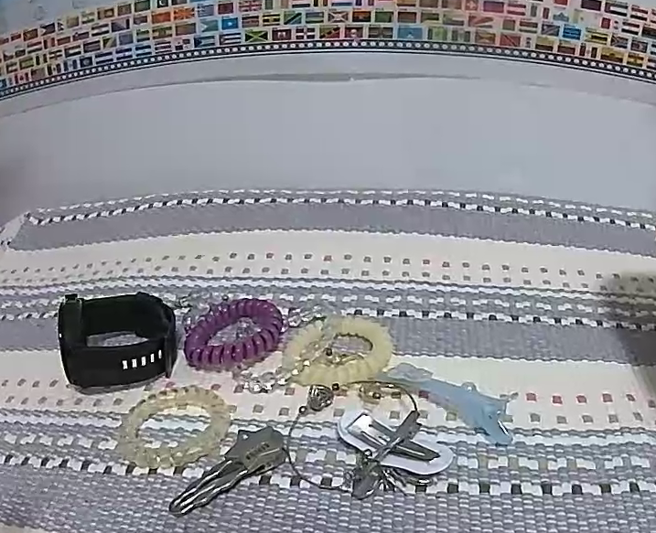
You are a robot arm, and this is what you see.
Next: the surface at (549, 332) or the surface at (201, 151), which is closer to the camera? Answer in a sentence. Of the surface at (201, 151) and the surface at (549, 332), the one nearer the lens is the surface at (549, 332).
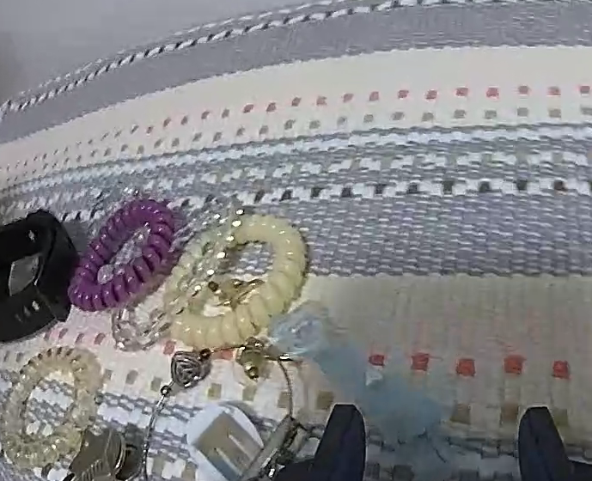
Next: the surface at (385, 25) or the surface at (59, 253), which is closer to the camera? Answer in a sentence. Of the surface at (59, 253) and the surface at (385, 25), the one nearer the lens is the surface at (59, 253).
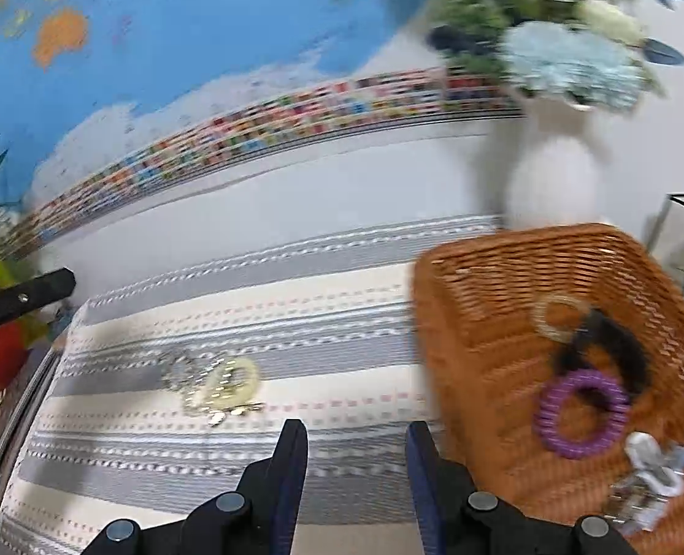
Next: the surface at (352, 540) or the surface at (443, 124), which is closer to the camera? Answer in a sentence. Of the surface at (443, 124) and the surface at (352, 540), the one nearer the lens is the surface at (352, 540).
